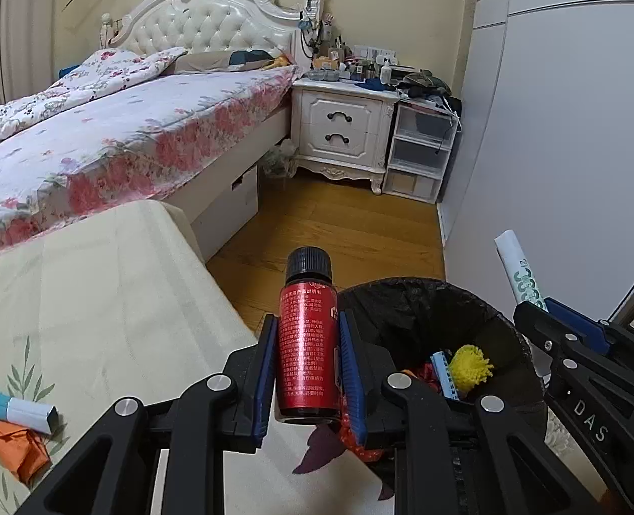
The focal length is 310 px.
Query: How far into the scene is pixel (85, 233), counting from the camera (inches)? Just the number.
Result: 9.9
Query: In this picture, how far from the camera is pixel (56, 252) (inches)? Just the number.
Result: 8.8
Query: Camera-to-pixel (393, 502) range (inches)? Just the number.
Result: 4.6
